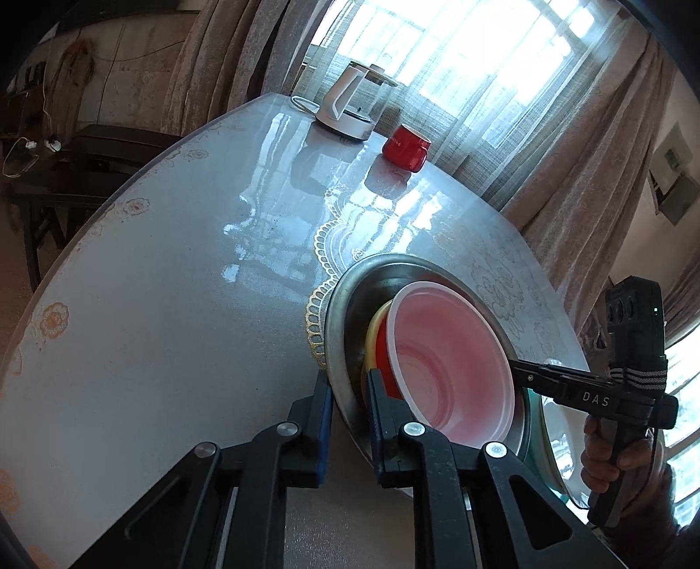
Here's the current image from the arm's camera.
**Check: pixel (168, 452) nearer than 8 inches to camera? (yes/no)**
yes

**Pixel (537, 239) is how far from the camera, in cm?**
around 94 centimeters

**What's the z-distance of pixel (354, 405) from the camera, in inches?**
around 4 inches

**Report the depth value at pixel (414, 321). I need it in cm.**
around 19 centimeters

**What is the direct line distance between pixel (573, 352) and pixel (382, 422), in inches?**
around 27 inches

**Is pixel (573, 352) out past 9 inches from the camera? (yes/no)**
yes

